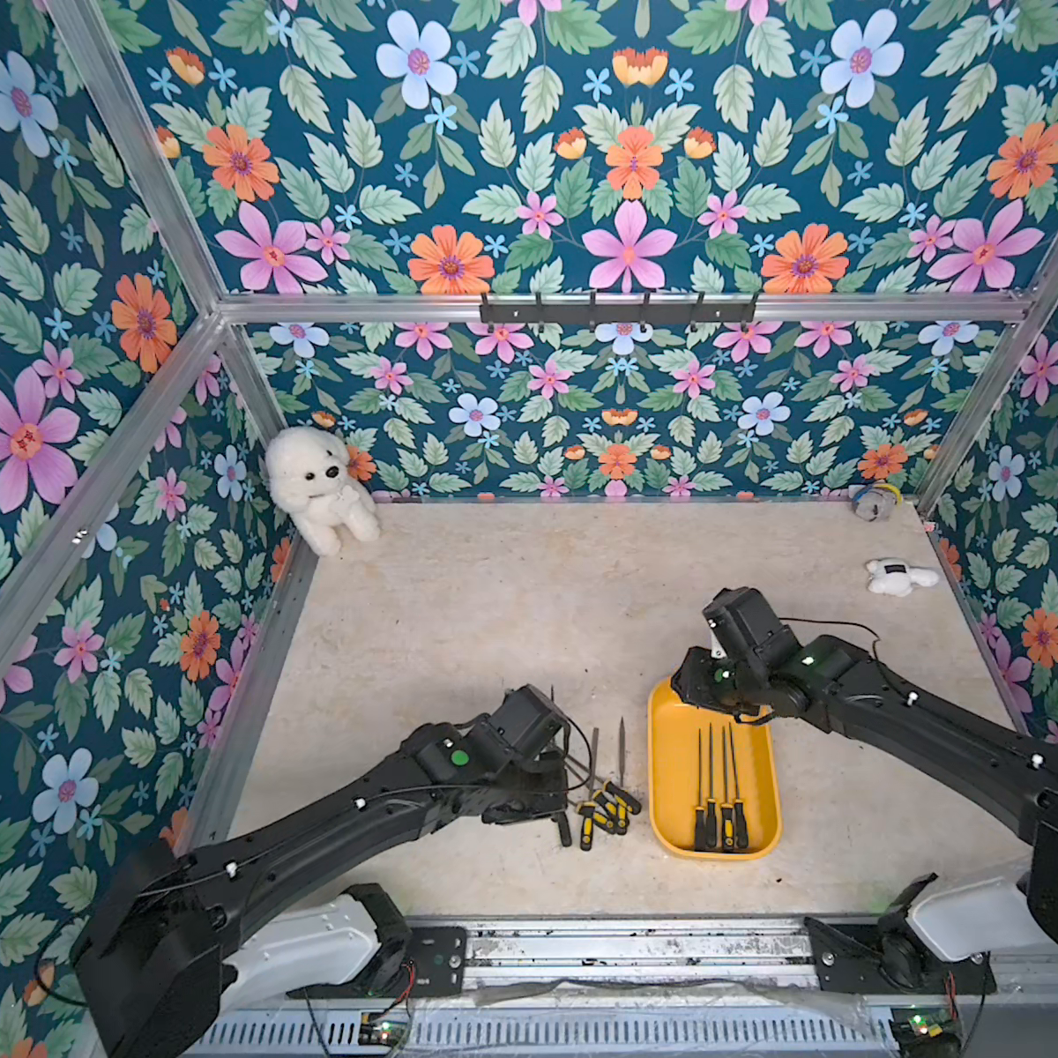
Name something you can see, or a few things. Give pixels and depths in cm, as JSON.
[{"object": "white plush bear", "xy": [324, 503], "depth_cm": 108.8}]
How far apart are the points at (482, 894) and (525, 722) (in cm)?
33.0
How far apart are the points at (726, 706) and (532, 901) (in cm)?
34.8
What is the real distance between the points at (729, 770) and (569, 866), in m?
0.252
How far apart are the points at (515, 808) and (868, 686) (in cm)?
37.4
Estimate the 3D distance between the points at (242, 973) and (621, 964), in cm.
44.6
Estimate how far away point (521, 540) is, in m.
1.176
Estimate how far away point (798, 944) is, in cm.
76.8
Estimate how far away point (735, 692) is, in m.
0.708
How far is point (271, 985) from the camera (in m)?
0.535
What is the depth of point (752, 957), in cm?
76.5
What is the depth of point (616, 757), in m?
0.913
